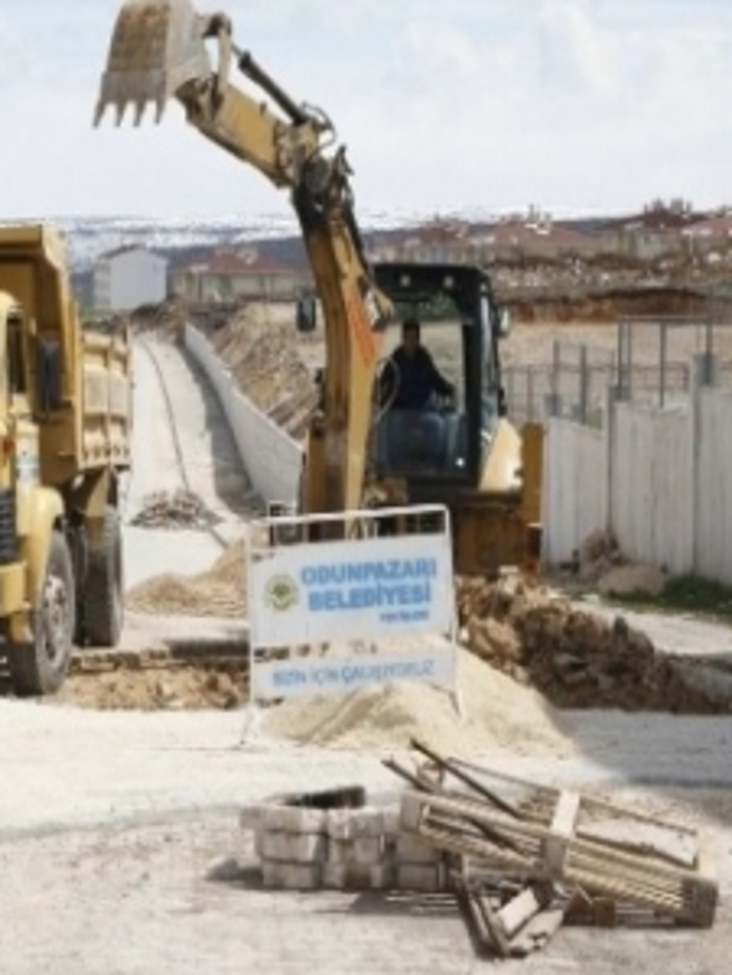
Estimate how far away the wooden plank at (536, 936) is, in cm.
1046.5
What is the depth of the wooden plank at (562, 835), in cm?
1085.2
